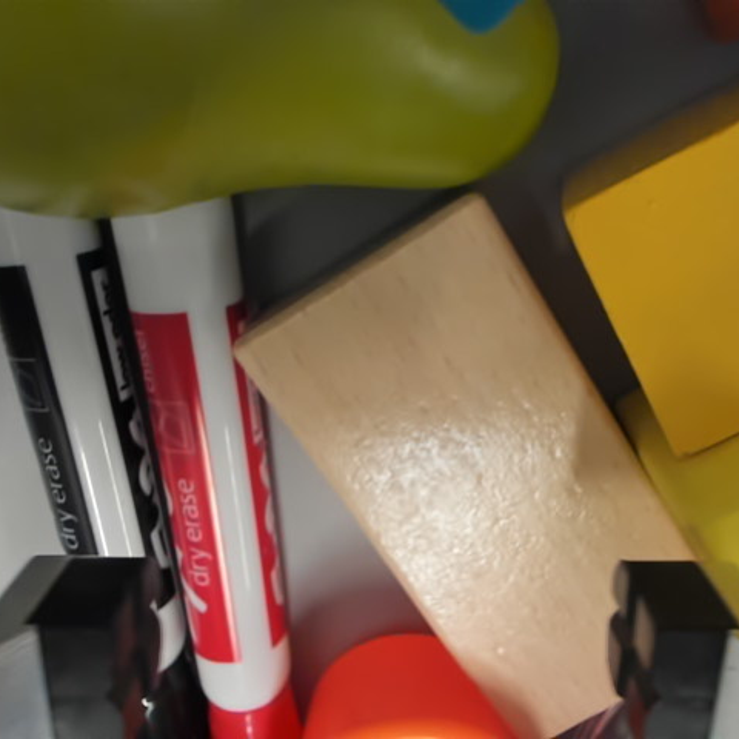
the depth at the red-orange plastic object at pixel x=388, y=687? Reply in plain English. It's roughly 138 mm from the lens.
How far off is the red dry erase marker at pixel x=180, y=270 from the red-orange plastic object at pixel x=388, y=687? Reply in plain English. Close to 80 mm.
